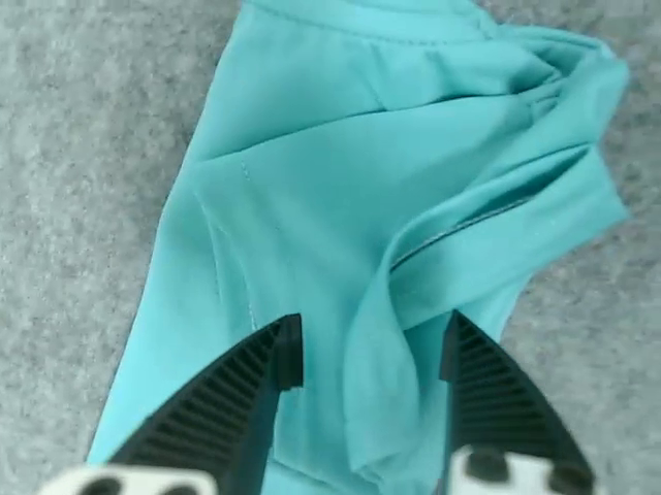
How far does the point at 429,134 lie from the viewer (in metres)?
0.139

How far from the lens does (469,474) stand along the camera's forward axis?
0.237 ft

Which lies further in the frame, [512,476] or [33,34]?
[33,34]

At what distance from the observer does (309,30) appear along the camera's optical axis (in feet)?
0.467

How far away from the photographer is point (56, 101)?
177 millimetres

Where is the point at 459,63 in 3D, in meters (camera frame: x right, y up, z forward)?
(0.037, 0.053, 0.135)

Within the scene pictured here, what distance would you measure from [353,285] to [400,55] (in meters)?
0.070

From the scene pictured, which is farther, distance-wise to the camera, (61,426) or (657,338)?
(61,426)

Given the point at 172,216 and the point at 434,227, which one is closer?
the point at 434,227

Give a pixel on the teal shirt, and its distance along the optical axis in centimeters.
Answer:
(341,185), 14.5 centimeters

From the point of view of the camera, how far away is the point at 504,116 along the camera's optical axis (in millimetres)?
134

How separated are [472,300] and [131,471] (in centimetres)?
9.4

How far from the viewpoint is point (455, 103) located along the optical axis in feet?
0.447

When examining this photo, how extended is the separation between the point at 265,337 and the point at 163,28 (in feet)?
0.390

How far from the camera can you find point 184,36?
16.5cm

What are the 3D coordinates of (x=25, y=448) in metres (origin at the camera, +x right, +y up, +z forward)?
(-0.131, -0.086, 0.201)

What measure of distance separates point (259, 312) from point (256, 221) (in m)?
0.030

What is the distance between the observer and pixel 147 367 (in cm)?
17.6
